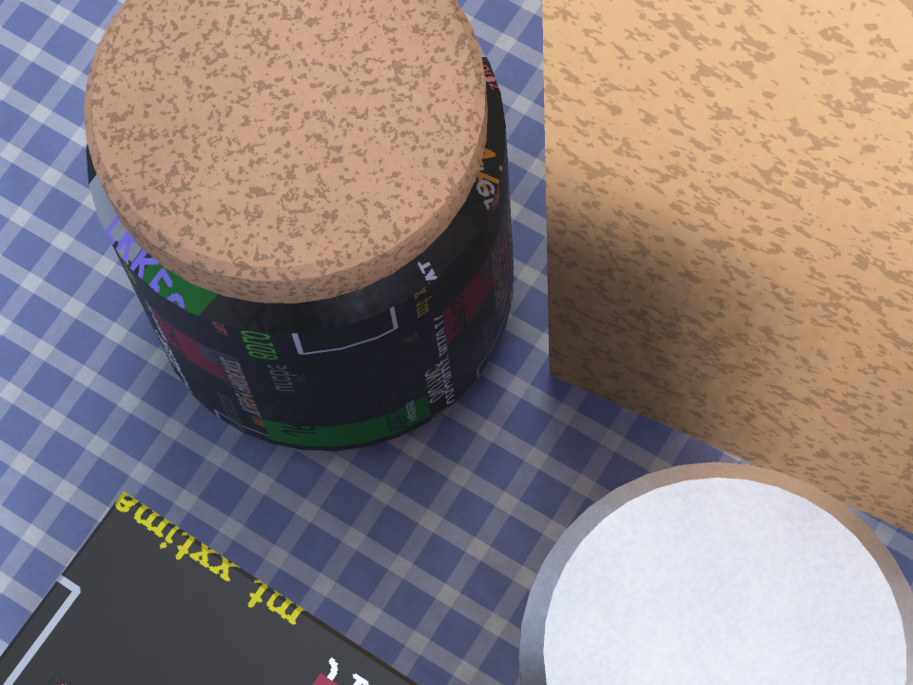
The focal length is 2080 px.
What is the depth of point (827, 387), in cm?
41.3
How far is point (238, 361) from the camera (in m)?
0.425
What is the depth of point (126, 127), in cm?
40.1
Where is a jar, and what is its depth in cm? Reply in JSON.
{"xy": [307, 205], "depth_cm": 39.3}
